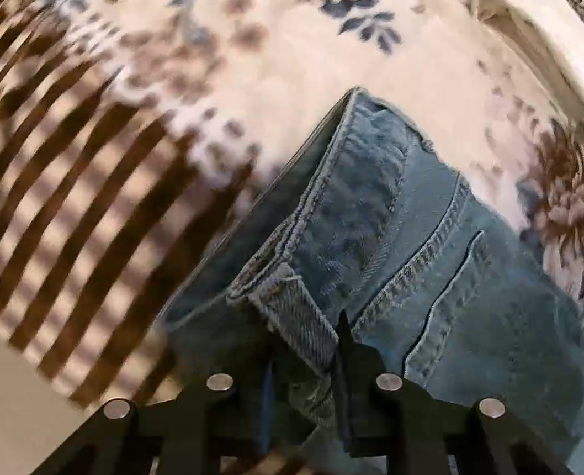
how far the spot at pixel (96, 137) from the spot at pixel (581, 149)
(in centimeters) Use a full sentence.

The distance from the spot at pixel (96, 137) to the spot at pixel (581, 149) is 50.2 centimetres.

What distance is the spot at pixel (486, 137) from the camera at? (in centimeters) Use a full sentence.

Looking through the camera, the spot at pixel (486, 137) is about 25.8 centimetres away.

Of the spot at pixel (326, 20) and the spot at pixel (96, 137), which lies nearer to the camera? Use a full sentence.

In the depth comparison of the spot at pixel (326, 20) and the spot at pixel (96, 137), the closer one is the spot at pixel (96, 137).

